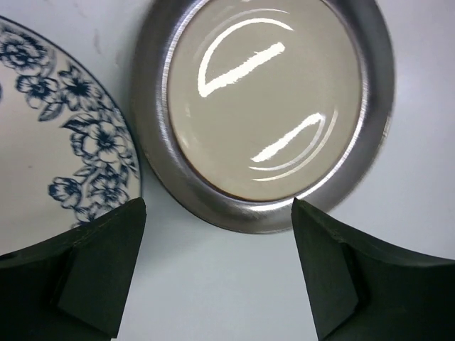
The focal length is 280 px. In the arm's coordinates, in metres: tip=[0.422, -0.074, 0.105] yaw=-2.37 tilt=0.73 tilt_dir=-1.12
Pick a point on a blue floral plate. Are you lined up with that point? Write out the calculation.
Blue floral plate: pixel (70, 166)
Spot straight below the gripper: (195, 178)
Gap right in the picture ≈ -0.091 m
Gap up in the picture ≈ 0.013 m
Picture right, in the arm's axes = (cos(yaw), sin(yaw)) = (cos(-2.37), sin(-2.37)) = (-0.717, -0.697)
Picture up, in the arm's axes = (-sin(yaw), cos(yaw)) = (0.697, -0.717)
Move = gap right · picture right + gap up · picture up = -0.091 · (-0.717, -0.697) + 0.013 · (0.697, -0.717) = (0.074, 0.054) m
Goal = tip + move = (0.422, -0.074) + (0.074, 0.054) = (0.496, -0.020) m
Length of the move = √(0.074² + 0.054²) = 0.092 m
Lined up (within 0.02 m)? 0.092 ≥ 0.02, so no
